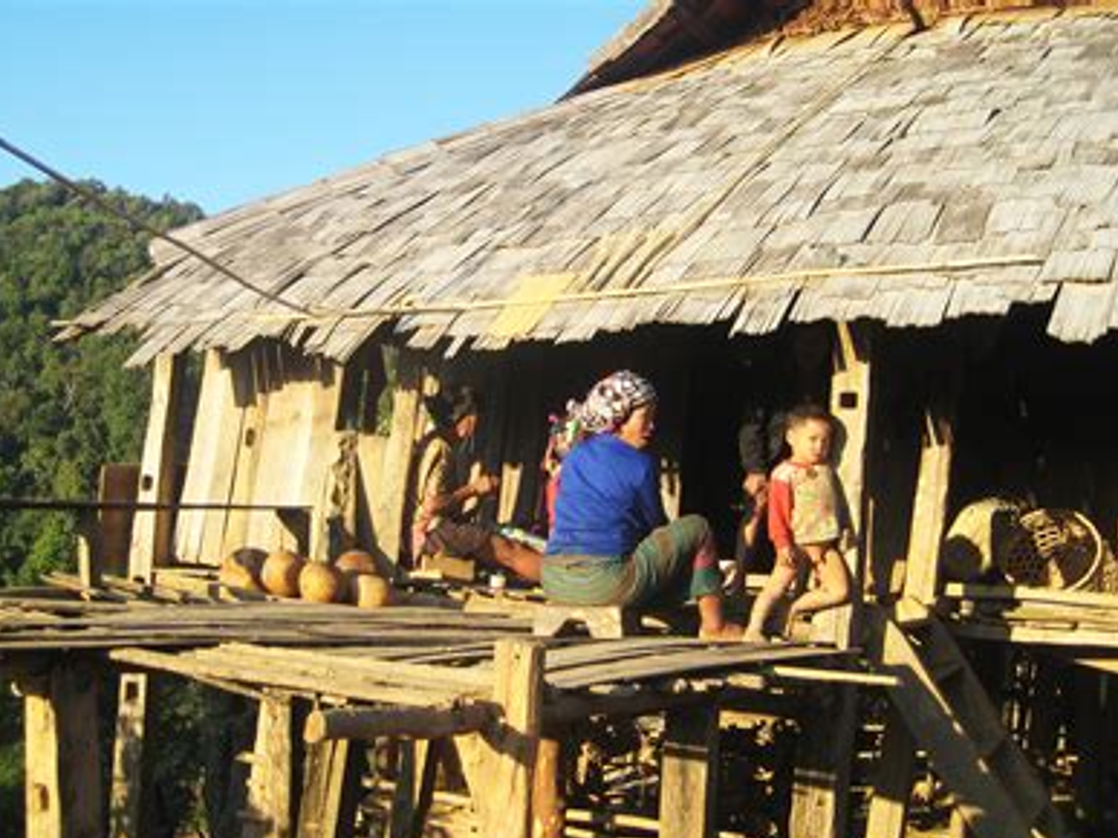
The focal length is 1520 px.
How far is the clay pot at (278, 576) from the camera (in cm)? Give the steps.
Edge pixels: (280, 549), (280, 597)
Physical size ≈ 25.7 cm
Size in pixels = 597 − 549 = 48 px
Depth = focal length × physical size ÷ size in pixels = 1520 × 25.7 ÷ 48 = 813.8 cm
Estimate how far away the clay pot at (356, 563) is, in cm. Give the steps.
Edge pixels: (333, 564), (376, 562)
Physical size ≈ 24.4 cm
Size in pixels = √((376 − 333)² + (564 − 562)²) = 43 px
Depth = focal length × physical size ÷ size in pixels = 1520 × 24.4 ÷ 43 = 862.5 cm
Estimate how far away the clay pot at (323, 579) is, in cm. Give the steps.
Edge pixels: (297, 582), (342, 582)
Physical size ≈ 23.7 cm
Size in pixels = 342 − 297 = 45 px
Depth = focal length × physical size ÷ size in pixels = 1520 × 23.7 ÷ 45 = 800.5 cm
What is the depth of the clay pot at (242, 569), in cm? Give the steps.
Edge pixels: (218, 569), (262, 569)
Physical size ≈ 23.6 cm
Size in pixels = 262 − 218 = 44 px
Depth = focal length × physical size ÷ size in pixels = 1520 × 23.6 ÷ 44 = 815.3 cm
